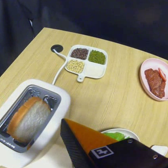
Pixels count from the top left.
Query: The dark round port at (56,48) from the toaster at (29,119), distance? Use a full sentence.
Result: distance from the dark round port at (56,48) to the toaster at (29,119) is roughly 46 centimetres
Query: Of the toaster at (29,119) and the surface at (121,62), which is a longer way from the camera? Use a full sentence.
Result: Of the toaster at (29,119) and the surface at (121,62), the camera is farther from the surface at (121,62).
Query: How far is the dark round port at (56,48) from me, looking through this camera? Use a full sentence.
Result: From the viewpoint of this photo, the dark round port at (56,48) is 57 centimetres away.
